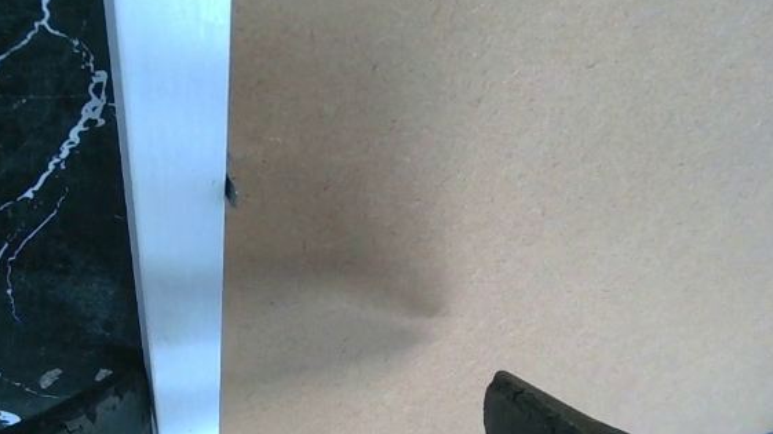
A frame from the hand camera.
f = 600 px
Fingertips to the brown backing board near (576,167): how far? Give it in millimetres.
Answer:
The brown backing board near (576,167) is 81 millimetres away.
